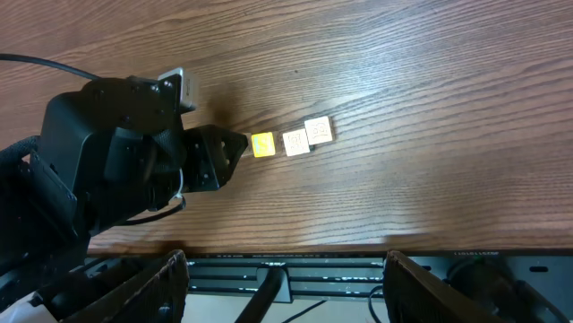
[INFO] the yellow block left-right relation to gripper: Left
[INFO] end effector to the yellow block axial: 28.6 centimetres
